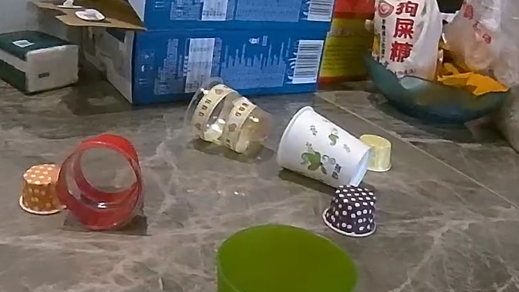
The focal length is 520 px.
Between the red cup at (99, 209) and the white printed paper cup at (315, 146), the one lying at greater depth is the white printed paper cup.
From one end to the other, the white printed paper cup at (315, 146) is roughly 87 mm.
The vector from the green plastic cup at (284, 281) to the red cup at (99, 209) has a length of 190 mm.
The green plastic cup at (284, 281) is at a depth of 293 mm.
